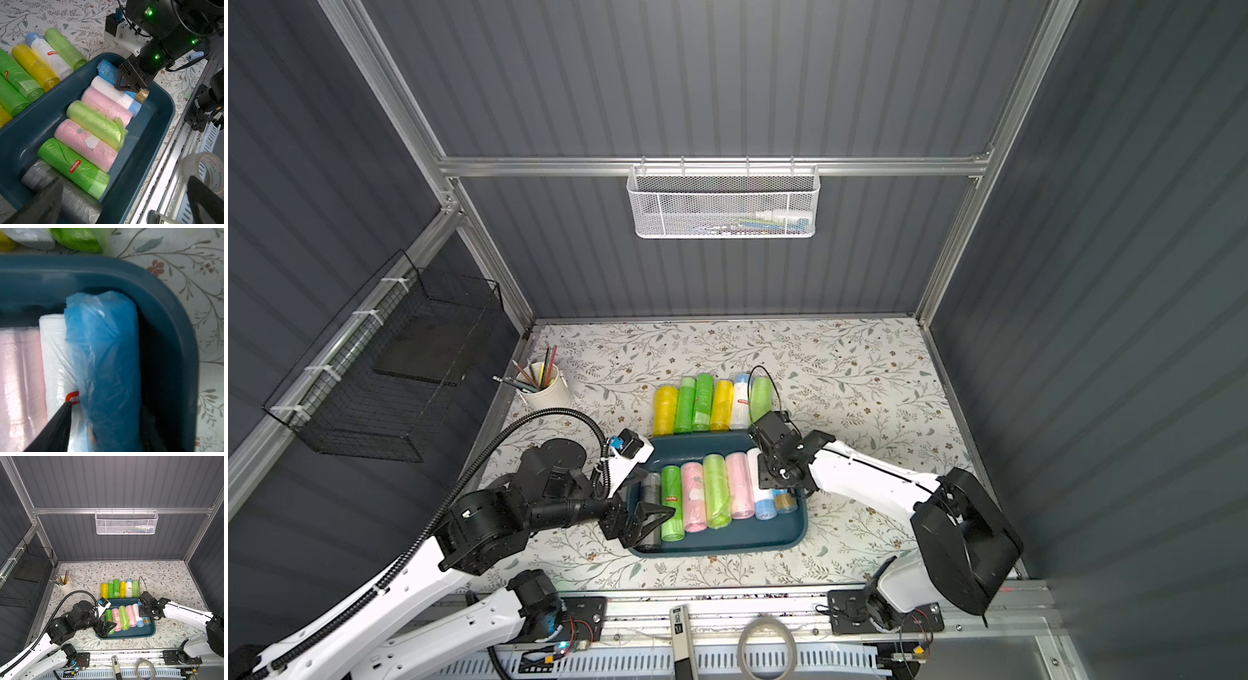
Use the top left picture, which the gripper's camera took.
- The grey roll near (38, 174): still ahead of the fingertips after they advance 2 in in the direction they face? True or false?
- True.
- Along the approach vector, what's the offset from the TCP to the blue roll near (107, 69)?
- ~29.0 cm.
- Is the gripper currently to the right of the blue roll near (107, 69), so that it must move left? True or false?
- True.
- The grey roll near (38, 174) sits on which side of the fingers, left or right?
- Left.
